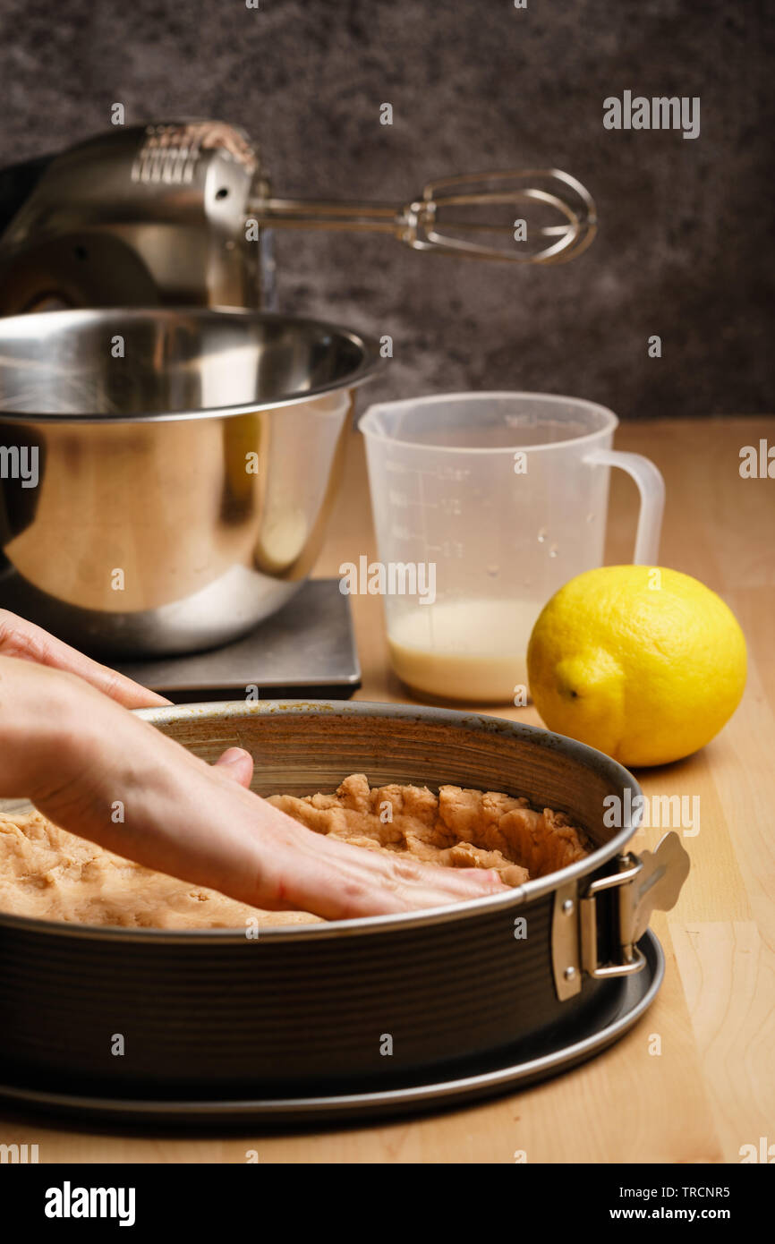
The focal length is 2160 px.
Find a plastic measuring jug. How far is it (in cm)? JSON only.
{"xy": [490, 528], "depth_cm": 89.1}
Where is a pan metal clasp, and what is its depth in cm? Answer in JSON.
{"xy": [615, 919], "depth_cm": 66.7}
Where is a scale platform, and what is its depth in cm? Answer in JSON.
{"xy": [268, 656], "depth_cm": 93.4}
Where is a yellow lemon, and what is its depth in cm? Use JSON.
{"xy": [637, 663], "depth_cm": 82.4}
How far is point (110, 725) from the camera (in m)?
0.630
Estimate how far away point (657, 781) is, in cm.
84.9
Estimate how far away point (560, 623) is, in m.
0.840
